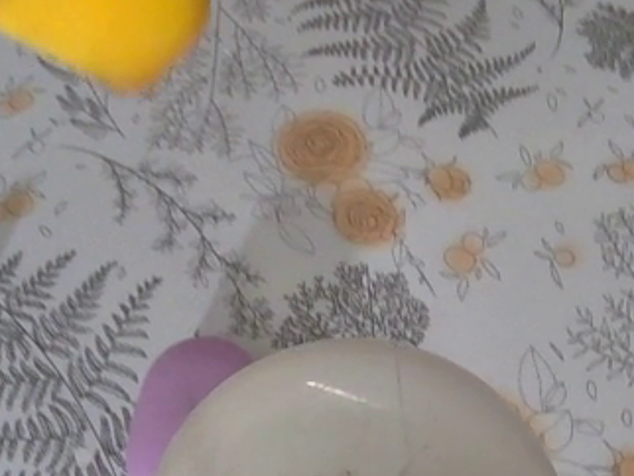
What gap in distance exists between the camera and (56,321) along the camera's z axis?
29.5 centimetres

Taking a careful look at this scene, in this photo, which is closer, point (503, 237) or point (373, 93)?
point (503, 237)

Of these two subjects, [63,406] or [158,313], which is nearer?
[63,406]

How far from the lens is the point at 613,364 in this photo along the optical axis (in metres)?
0.282

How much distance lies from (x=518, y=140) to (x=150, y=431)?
202 millimetres

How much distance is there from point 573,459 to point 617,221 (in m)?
0.107

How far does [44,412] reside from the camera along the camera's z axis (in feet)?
0.904

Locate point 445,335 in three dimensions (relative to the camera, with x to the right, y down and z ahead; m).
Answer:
(0.049, 0.037, 0.290)

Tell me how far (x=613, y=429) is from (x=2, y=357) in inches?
8.88

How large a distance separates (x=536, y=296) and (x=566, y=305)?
1.2 centimetres

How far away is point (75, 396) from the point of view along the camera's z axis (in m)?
0.279

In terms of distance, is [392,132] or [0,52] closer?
[392,132]

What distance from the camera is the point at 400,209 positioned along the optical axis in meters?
0.322

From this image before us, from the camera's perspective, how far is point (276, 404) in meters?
0.083

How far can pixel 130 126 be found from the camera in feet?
1.142

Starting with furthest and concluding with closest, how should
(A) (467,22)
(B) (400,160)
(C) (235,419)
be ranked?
(A) (467,22) > (B) (400,160) > (C) (235,419)

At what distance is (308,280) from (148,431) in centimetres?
8.9

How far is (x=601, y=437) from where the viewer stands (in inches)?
10.51

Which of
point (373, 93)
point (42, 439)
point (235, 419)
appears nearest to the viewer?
point (235, 419)

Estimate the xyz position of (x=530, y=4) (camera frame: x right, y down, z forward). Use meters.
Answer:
(0.108, -0.117, 0.390)

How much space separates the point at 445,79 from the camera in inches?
14.27

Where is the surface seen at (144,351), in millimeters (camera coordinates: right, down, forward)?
(-64, 43, 288)
